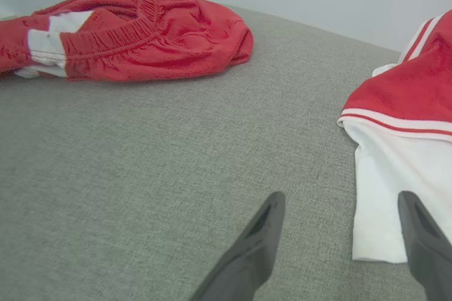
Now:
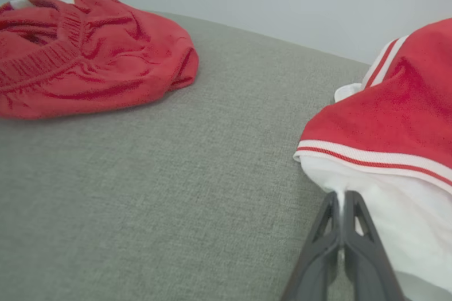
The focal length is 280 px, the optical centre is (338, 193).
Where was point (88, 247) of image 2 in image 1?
[170, 181]
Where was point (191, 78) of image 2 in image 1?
[247, 56]
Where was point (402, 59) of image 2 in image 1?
[438, 35]
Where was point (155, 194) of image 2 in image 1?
[221, 145]
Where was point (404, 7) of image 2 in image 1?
out of view
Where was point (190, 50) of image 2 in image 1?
[247, 31]
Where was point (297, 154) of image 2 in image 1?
[340, 120]
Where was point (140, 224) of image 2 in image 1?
[210, 167]
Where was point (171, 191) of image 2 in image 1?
[234, 144]
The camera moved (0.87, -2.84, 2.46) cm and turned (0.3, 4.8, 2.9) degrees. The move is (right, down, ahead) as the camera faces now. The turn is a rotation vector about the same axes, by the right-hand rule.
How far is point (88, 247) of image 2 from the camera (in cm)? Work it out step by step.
Match in image 1: (170, 181)
Lens distortion: too large to triangulate
Depth: about 13.6 cm
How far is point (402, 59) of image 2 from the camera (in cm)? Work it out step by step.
Match in image 1: (438, 35)
Lens distortion: small
Without the rotation = (438, 35) rotated by (-0.3, -4.8, -2.9) degrees = (404, 37)
Shift in y = 37 - 59 = -22 px
Pixels from centre = 37 - 193 = -156 px
Depth = (focal length * move down - pixels from centre * move ahead) / shift = (280 * (-2.84) - (-156) * 2.46) / (-22) = (-795.2 - (-383.76)) / (-22) = -411.44 / (-22) = 18.7 cm
